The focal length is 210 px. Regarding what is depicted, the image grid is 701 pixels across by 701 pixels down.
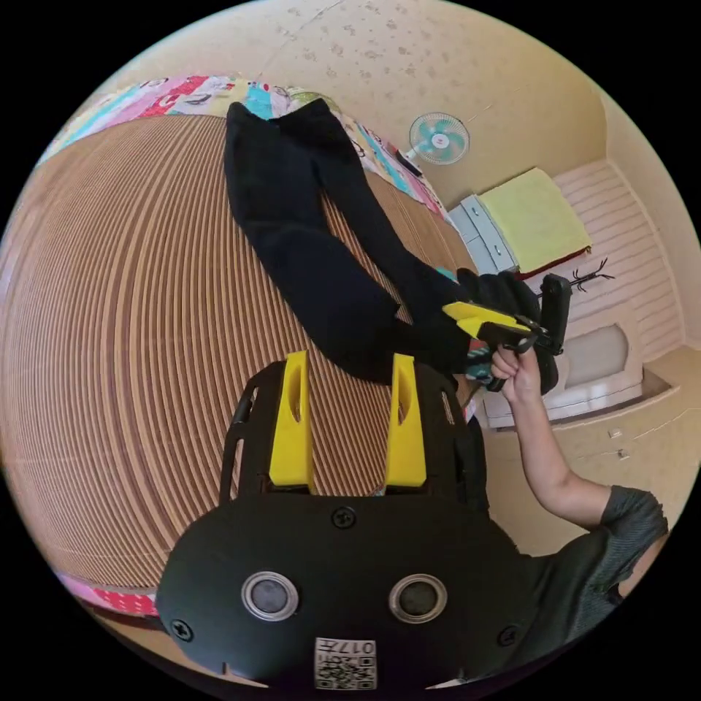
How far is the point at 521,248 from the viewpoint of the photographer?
202.5 centimetres

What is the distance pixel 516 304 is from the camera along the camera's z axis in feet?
2.08

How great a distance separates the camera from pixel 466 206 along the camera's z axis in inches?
86.84

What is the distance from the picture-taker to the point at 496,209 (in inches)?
81.28

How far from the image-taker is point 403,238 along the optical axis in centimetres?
73.7

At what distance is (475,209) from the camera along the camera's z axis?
214.9 centimetres
